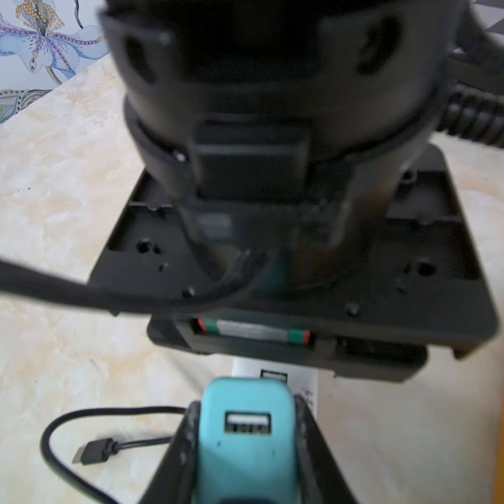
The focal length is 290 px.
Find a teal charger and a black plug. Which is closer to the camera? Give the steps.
Teal charger: at (247, 418), depth ≈ 8.0 cm
Black plug: at (95, 453), depth ≈ 15.6 cm
Compare the depths: 8.0 < 15.6
Closer to the camera: teal charger
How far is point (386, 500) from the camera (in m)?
0.125
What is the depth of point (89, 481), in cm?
15.2
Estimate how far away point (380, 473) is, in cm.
13.1
